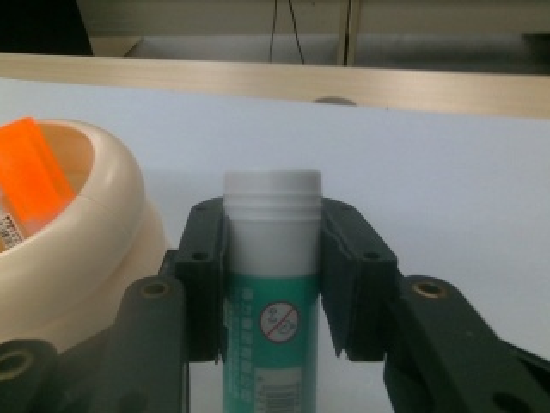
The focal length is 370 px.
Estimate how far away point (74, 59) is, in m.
0.496
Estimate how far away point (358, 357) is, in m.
0.078
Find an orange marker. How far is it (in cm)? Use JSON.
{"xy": [19, 159], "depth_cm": 14.5}
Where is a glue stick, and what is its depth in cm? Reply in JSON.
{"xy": [272, 198], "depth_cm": 9.2}
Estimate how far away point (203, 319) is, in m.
0.077
